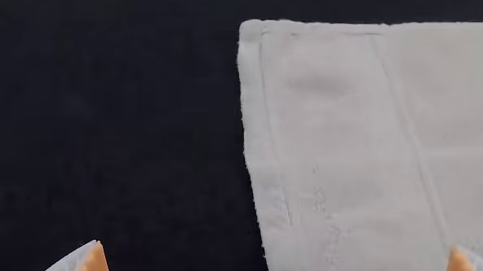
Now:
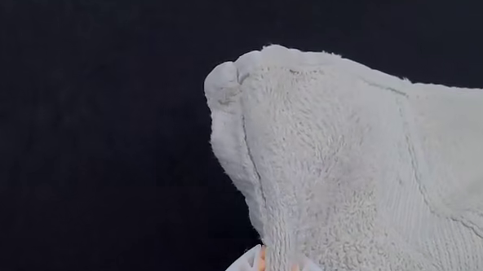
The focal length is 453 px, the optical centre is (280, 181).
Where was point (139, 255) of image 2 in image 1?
[198, 223]
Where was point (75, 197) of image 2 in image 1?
[147, 164]
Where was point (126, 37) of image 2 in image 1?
[213, 35]
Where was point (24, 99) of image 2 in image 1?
[109, 74]
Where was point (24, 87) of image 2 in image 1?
[109, 63]
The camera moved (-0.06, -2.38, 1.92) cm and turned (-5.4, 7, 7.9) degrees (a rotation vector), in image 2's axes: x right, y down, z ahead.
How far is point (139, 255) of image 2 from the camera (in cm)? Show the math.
Match in image 1: (198, 223)
Lens distortion: too large to triangulate
Estimated depth ≈ 17.7 cm
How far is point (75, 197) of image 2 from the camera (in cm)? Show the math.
Match in image 1: (147, 164)
Lens distortion: too large to triangulate
Estimated depth ≈ 18.2 cm
